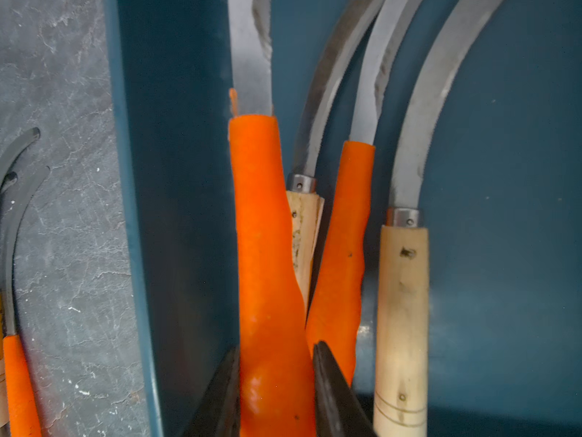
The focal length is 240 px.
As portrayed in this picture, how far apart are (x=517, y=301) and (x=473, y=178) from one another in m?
0.059

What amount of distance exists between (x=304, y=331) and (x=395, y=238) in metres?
0.061

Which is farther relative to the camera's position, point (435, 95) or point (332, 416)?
point (435, 95)

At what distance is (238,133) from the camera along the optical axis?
2.97 inches

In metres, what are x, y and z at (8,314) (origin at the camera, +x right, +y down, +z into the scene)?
(-0.287, 0.091, 0.230)

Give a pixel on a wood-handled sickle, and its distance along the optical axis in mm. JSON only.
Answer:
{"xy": [402, 302], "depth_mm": 114}

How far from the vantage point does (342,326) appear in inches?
5.07

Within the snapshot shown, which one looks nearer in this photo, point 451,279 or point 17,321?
point 451,279

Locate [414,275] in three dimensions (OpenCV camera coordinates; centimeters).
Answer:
(5.5, 2.4, 11.3)

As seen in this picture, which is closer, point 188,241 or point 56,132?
point 188,241

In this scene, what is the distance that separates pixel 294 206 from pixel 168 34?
96 millimetres

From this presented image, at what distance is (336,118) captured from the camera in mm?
138

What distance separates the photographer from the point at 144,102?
3.85 inches

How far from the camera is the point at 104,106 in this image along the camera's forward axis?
7.30 inches

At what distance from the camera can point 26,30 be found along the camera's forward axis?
20.2 centimetres

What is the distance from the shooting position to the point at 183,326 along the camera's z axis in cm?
11.2

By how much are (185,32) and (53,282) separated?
0.790 feet

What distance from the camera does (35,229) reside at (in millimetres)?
217
